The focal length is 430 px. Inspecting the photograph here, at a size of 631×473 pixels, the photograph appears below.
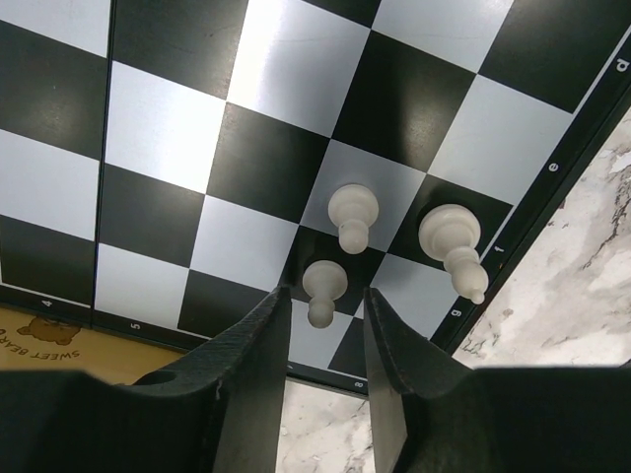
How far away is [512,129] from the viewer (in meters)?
0.121

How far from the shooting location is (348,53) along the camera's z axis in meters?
0.114

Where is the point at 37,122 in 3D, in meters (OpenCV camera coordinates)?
(-0.081, -0.033, 0.131)

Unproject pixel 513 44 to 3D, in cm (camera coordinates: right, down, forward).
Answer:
(5.2, -5.1, 11.0)

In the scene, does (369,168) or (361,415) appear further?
(361,415)

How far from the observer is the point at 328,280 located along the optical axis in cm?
14.6

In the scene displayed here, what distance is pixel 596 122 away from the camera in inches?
4.65

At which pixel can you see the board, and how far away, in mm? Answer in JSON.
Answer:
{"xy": [167, 128], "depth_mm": 129}

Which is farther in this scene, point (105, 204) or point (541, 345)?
point (541, 345)

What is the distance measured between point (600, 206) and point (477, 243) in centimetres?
5.2

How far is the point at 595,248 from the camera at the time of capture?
0.159 metres

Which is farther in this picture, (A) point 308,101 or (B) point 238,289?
(B) point 238,289

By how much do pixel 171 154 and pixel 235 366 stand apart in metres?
0.078

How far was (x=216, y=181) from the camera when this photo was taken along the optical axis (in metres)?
0.137

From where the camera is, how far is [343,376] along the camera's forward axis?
181 mm

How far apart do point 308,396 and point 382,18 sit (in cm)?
17.3

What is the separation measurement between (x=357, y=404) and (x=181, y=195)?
140 mm

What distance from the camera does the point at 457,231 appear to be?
129 mm
